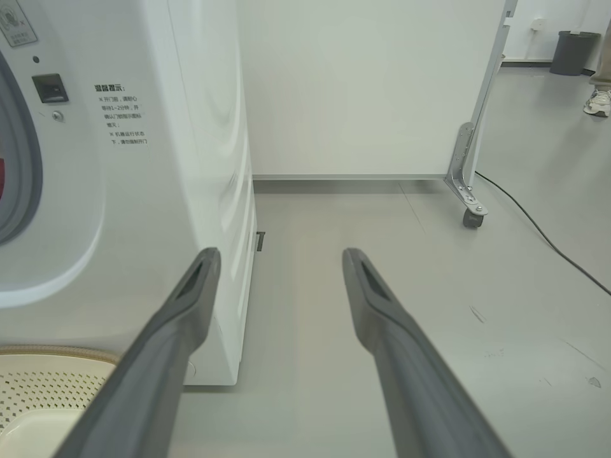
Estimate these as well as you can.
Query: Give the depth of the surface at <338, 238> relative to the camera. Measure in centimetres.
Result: 81.8 centimetres.
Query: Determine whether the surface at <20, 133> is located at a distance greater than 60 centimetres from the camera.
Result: No.
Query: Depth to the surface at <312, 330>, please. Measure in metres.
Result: 0.577 metres.
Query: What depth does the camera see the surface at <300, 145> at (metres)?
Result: 0.853 metres.
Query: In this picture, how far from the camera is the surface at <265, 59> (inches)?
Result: 29.1 inches.
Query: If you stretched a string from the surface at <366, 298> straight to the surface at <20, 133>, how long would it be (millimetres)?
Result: 307 millimetres.
